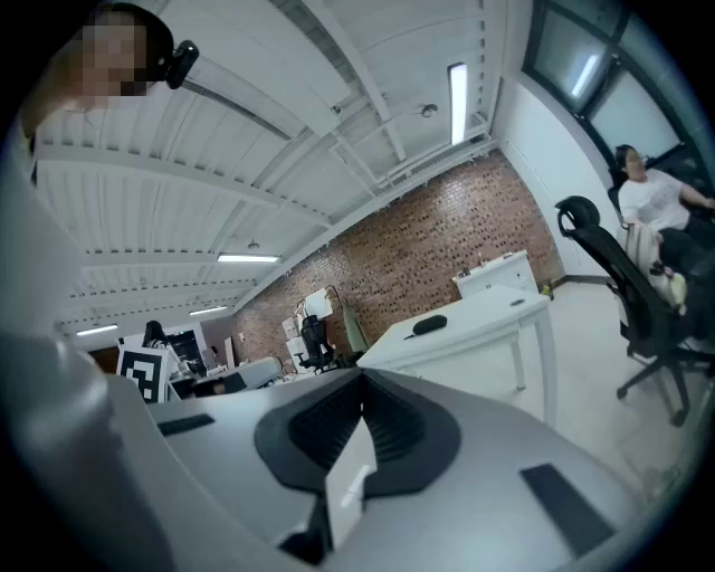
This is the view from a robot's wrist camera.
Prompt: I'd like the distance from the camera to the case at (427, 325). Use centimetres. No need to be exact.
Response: roughly 73cm

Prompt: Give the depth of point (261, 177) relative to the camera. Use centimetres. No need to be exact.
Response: roughly 169cm

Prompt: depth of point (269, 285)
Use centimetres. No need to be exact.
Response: roughly 431cm

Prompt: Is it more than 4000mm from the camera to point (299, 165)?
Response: nope

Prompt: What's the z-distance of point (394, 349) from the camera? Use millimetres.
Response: roughly 709mm

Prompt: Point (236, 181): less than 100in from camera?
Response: yep

